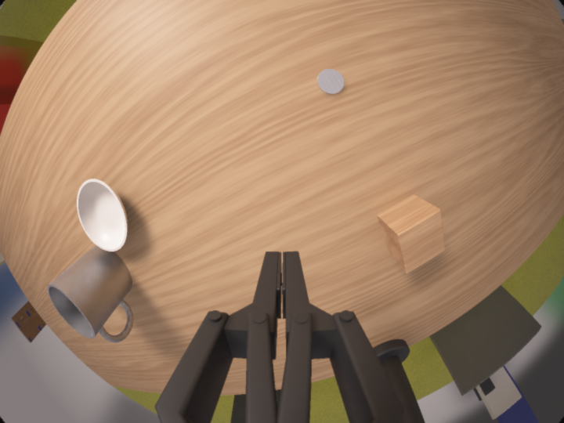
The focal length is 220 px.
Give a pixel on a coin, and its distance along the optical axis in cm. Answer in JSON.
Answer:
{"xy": [330, 81], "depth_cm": 16.5}

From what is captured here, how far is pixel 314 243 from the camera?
0.728 feet

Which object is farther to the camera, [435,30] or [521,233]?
[521,233]

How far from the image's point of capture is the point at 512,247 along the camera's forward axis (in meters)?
0.236

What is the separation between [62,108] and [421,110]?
438mm

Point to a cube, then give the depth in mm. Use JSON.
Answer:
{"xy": [412, 232], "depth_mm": 164}

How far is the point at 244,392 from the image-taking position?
354mm

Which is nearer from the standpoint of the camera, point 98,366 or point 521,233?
point 521,233

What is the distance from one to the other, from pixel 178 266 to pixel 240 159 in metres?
0.148

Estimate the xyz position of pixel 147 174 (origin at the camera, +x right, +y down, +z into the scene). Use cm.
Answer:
(-14.1, -3.9, 19.5)

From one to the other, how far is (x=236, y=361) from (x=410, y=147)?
398 mm

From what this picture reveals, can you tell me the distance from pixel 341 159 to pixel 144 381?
70.4cm

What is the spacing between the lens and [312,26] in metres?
0.147

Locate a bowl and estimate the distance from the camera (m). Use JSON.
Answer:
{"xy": [102, 215], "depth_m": 0.206}

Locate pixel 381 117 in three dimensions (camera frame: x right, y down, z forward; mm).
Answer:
(94, -89, 177)

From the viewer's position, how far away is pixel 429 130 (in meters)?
0.179

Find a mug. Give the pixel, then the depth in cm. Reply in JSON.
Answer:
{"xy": [93, 293], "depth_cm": 16.8}

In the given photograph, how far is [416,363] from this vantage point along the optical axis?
157.5 centimetres

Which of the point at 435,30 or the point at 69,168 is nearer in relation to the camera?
the point at 435,30

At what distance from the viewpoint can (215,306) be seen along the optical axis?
25.5 cm

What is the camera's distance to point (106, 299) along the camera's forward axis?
183 millimetres
